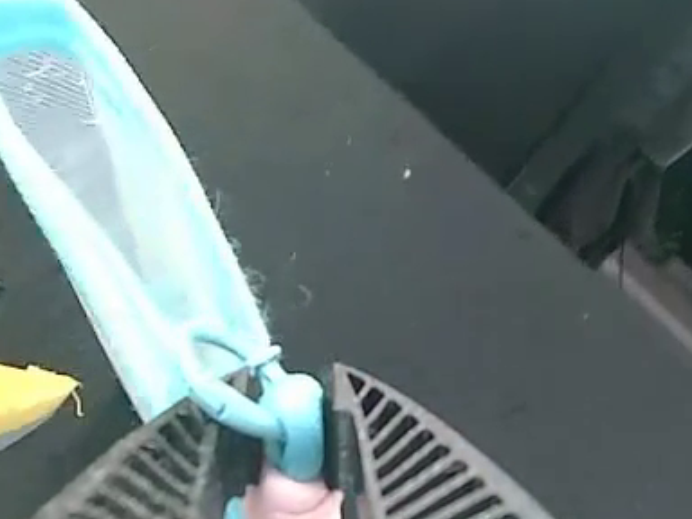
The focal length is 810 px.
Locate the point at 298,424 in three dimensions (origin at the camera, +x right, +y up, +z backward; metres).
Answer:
(-0.007, -0.026, -0.126)

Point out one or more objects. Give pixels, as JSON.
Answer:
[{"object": "pouch", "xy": [101, 199]}]

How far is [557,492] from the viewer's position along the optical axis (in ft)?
1.239

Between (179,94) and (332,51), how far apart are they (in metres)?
0.117

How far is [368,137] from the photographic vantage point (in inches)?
19.29

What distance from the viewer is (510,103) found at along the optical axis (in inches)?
27.42

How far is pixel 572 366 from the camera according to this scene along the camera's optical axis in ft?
1.405

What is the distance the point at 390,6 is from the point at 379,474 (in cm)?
66.3

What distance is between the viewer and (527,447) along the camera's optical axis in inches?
15.27

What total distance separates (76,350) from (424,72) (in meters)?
0.472

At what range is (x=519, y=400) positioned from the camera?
404 millimetres

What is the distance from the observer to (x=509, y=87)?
691 mm

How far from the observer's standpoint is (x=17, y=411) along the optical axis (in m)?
0.174

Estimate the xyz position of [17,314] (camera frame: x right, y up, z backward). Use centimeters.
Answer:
(-13.8, -2.3, -34.7)

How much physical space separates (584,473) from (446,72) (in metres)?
0.424

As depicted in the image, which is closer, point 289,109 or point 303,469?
point 303,469

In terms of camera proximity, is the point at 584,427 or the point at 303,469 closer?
the point at 303,469

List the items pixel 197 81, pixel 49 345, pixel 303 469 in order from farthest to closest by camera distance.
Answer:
pixel 197 81 > pixel 49 345 > pixel 303 469
